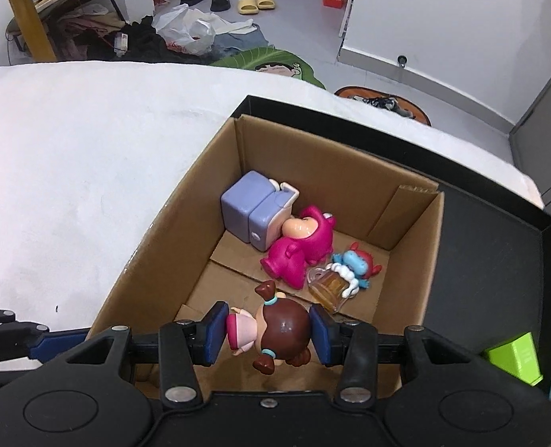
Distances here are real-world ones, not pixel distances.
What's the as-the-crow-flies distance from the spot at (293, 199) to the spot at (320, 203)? 2.5 cm.
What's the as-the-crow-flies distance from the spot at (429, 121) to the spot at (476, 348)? 109.3 cm.
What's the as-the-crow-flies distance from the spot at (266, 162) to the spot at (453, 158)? 26.0 cm.
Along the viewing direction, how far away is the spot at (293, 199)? 23.2 cm.
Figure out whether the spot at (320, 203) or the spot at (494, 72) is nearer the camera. The spot at (320, 203).
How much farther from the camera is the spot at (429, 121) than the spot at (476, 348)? 83.8 cm.
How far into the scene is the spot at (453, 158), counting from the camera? 32.9 cm.
